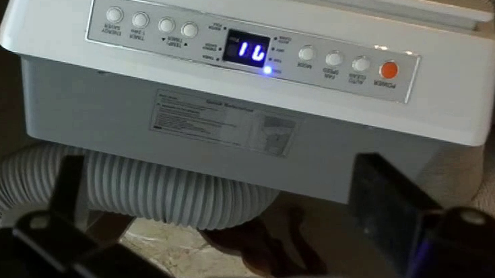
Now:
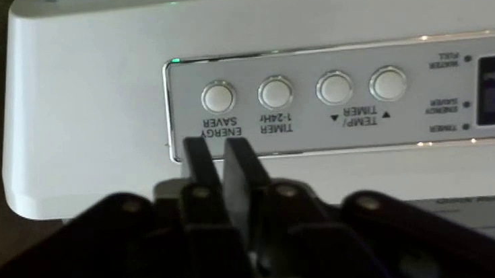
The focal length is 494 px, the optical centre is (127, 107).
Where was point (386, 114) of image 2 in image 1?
[185, 44]
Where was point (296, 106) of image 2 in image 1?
[148, 28]
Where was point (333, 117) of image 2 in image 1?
[163, 38]
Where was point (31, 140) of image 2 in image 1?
[21, 10]
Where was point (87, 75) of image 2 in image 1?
out of view
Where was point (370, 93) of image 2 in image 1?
[181, 32]
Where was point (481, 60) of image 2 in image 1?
[229, 30]
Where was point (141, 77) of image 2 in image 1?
out of view
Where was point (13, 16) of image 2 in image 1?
out of view
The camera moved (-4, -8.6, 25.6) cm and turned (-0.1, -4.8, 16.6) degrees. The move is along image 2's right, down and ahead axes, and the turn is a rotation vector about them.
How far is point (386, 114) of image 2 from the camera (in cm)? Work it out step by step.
In image 1: (185, 44)
Lens distortion: small
With the camera's turn undone = (185, 44) rotated by (0.1, 4.8, -16.6) degrees = (206, 22)
Disparity in x = 206 - 386 = -180 px
Pixels from centre = 206 - 127 = 79 px
Depth = (focal length * move right - pixels from centre * move ahead) / disparity = (494 * (-4) - 79 * 25.6) / (-180) = (-1976 - 2022.4) / (-180) = -3998.4 / (-180) = 22.2 cm
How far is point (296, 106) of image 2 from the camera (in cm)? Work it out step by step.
In image 1: (148, 28)
Lens distortion: small
With the camera's turn undone = (148, 28) rotated by (0.1, 4.8, -16.6) degrees = (165, 18)
Disparity in x = 165 - 296 = -131 px
Pixels from centre = 165 - 127 = 38 px
Depth = (focal length * move right - pixels from centre * move ahead) / disparity = (494 * (-4) - 38 * 25.6) / (-131) = (-1976 - 972.8) / (-131) = -2948.8 / (-131) = 22.5 cm
